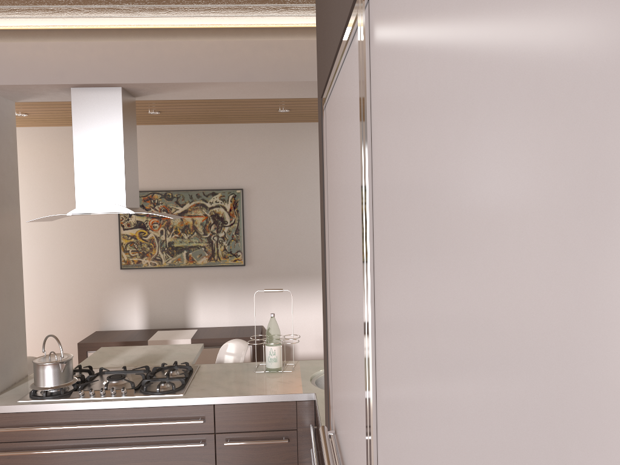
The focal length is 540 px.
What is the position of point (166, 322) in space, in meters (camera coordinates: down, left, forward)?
(0.93, 1.49, 5.58)

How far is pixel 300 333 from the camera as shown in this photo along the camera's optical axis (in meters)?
5.65

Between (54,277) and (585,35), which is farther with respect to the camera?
(54,277)

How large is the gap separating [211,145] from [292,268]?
1518 millimetres

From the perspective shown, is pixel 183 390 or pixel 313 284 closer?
pixel 183 390

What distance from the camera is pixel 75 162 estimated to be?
8.75 ft

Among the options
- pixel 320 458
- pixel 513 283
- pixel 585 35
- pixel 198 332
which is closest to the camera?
pixel 585 35

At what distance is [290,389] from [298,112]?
9.80 feet

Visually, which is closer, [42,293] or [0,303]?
[0,303]

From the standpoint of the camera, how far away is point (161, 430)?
259 cm

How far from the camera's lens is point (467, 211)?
0.94 feet

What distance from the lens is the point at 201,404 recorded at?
102 inches

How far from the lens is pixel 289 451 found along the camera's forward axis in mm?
2626

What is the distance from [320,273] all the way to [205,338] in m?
1.36

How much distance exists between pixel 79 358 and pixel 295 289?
2.18 meters

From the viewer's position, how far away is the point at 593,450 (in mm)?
174

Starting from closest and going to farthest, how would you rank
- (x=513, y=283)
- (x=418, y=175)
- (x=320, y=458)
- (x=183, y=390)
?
(x=513, y=283), (x=418, y=175), (x=320, y=458), (x=183, y=390)

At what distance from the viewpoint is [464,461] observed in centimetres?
30

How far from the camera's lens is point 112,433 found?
258cm

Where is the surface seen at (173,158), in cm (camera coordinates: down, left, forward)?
(-76, 140, 551)

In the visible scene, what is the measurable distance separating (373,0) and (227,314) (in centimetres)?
525

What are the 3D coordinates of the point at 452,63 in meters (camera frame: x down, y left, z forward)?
(-0.10, -0.08, 0.31)

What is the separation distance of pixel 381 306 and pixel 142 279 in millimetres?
5322
